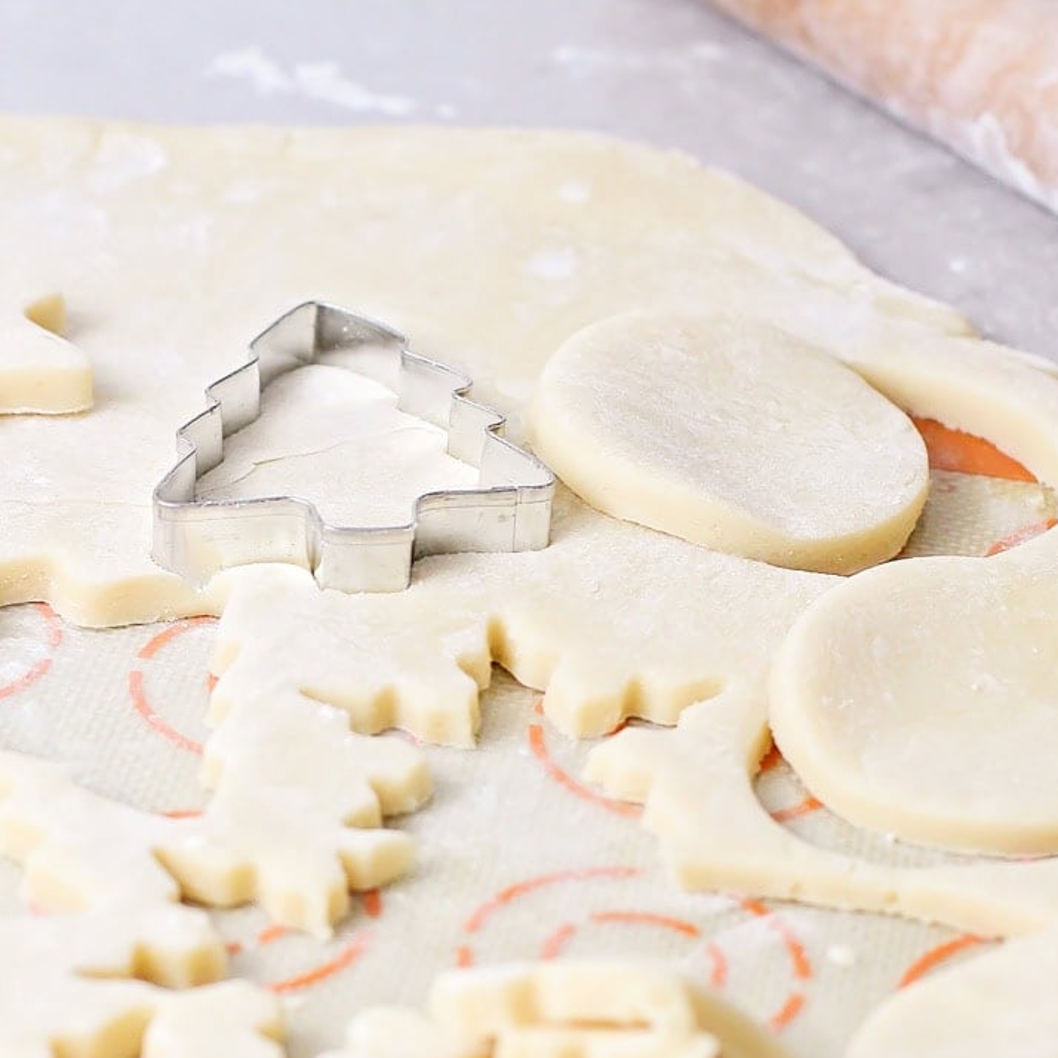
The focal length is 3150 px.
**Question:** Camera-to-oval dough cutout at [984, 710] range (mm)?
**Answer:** 521

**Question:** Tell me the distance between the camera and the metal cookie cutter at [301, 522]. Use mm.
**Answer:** 553

